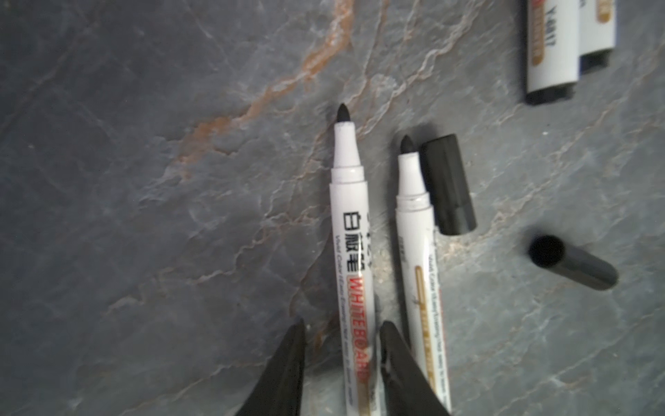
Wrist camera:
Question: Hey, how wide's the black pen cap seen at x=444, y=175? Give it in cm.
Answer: 1.4 centimeters

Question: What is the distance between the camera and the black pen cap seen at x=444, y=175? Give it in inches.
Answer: 3.4 inches

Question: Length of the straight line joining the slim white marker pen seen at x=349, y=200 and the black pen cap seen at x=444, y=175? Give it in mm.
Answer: 37 millimeters

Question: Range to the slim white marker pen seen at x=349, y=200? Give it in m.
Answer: 0.081 meters

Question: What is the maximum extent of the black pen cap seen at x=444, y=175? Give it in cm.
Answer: 3.4 centimeters

